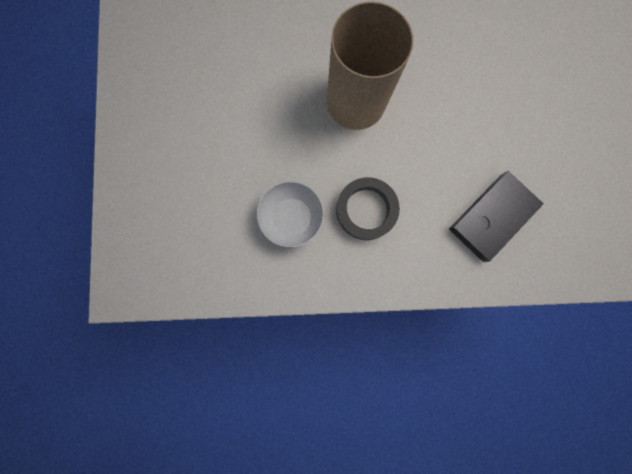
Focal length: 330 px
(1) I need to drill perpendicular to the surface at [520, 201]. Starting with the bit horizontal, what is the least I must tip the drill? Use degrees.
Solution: 90°.
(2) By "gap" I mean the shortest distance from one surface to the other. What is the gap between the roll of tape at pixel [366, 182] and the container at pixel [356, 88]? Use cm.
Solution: 9.9 cm.
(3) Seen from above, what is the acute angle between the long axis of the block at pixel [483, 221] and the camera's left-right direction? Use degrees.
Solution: 45°.
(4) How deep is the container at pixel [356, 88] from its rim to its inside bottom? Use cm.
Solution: 16.7 cm.
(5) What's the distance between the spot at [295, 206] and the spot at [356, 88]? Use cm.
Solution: 22.2 cm.
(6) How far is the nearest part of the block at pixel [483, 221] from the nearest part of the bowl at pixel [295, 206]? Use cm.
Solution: 23.1 cm.
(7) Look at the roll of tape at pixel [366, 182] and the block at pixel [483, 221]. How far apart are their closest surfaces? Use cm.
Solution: 9.8 cm.
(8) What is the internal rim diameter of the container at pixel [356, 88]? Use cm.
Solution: 11.0 cm.
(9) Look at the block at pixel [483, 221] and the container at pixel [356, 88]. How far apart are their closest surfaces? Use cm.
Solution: 23.3 cm.
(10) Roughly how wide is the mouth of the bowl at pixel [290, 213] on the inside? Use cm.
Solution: 11.0 cm.
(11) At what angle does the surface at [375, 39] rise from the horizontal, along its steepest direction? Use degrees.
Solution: 90°.
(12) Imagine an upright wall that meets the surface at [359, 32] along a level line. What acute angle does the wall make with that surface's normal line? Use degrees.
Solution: 90°.
